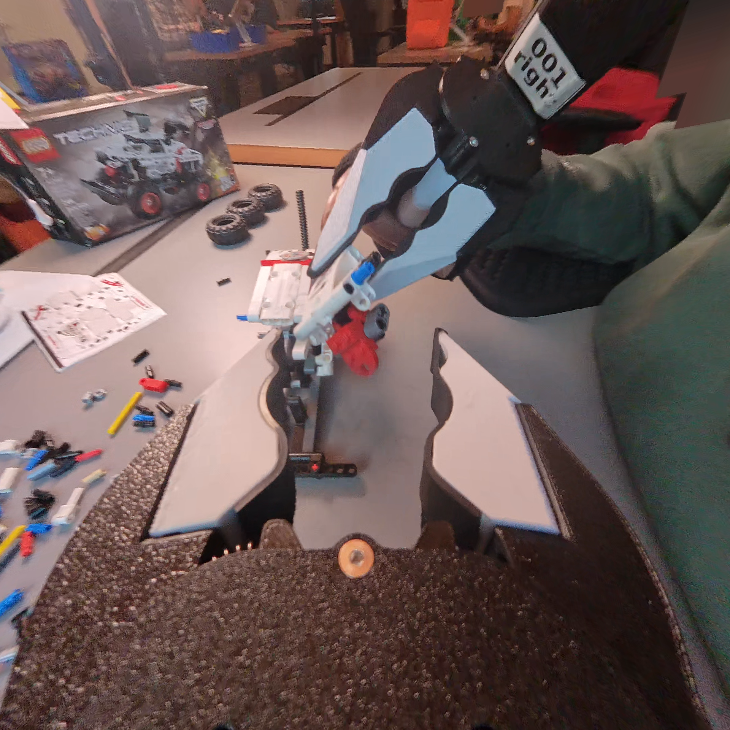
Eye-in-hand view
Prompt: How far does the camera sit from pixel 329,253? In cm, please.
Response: From the lens, pixel 329,253 is about 14.0 centimetres away.

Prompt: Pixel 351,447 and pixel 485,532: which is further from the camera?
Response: Ranking pixel 351,447 and pixel 485,532 by depth, the farther comes out as pixel 351,447.

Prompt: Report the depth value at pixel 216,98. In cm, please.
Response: The camera is separated from pixel 216,98 by 274.5 centimetres.

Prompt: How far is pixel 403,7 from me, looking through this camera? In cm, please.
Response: Pixel 403,7 is at a depth of 364.5 centimetres.

